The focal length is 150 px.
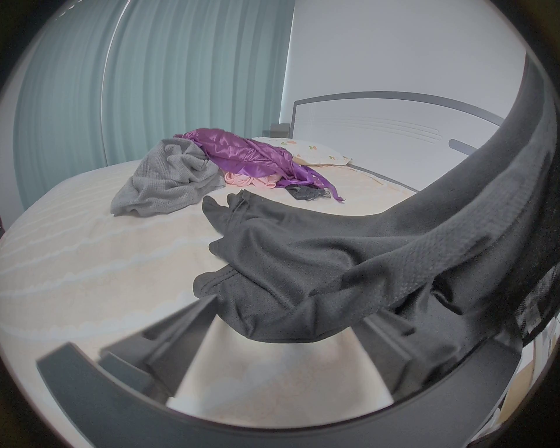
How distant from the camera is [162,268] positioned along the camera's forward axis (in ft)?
0.424

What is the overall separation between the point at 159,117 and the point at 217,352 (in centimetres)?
156.7

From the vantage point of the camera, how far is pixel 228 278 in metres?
0.123

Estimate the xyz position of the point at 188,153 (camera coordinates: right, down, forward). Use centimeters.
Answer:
(-17.6, -13.7, 25.0)

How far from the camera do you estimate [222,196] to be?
293 millimetres

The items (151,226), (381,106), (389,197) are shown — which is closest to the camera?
(151,226)

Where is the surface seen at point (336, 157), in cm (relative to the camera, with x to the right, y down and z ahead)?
(30.9, -36.3, 75.6)

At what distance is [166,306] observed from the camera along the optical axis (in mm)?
99

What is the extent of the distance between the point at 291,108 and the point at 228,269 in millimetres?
1528

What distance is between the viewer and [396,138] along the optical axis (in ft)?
1.726

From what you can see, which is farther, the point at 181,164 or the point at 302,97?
the point at 302,97

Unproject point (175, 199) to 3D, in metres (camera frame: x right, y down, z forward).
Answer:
(-0.172, -0.040, 0.219)

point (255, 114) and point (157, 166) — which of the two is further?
point (255, 114)

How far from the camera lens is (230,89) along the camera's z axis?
1030 mm

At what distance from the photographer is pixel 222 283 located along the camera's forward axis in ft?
0.388

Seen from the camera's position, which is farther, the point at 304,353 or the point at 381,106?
the point at 381,106

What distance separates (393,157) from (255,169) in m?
0.647

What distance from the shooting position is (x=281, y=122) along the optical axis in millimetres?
1365

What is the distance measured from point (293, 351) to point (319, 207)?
25.4 cm

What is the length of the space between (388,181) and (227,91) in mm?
1440

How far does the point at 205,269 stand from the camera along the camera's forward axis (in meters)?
0.139

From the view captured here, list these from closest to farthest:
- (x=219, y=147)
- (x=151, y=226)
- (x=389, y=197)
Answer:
1. (x=151, y=226)
2. (x=219, y=147)
3. (x=389, y=197)

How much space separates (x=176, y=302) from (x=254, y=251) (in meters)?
0.083
